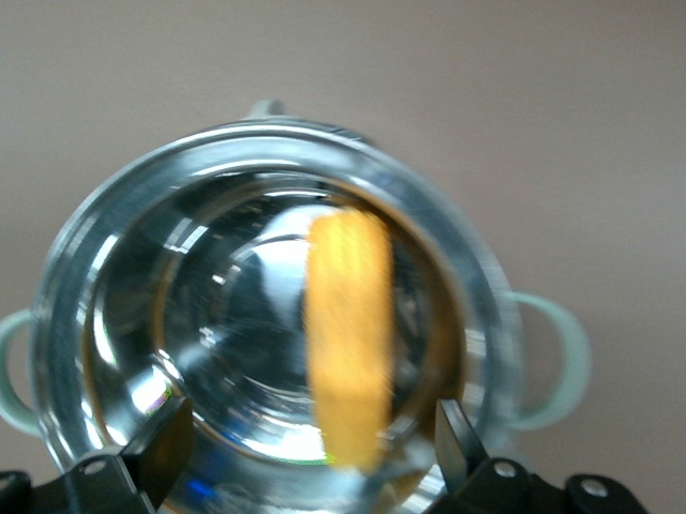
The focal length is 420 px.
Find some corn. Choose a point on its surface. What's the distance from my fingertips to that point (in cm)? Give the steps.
Where the fingertips would meet: pixel (318, 409), depth: about 16.4 cm
Corn: pixel (348, 332), depth: about 21.2 cm
Ahead = object depth - fingertip depth = 21.2 - 16.4 = 4.8 cm
Right of the fingertips: about 1.2 cm
Down from the fingertips: about -2.2 cm
Distance = sqrt(ahead^2 + right^2 + down^2) = sqrt(4.8^2 + 1.2^2 + (-2.2)^2) = 5.4 cm
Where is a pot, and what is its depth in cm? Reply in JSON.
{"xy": [97, 280], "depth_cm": 20.8}
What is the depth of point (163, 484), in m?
0.126
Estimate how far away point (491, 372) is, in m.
0.199
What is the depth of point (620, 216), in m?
0.316
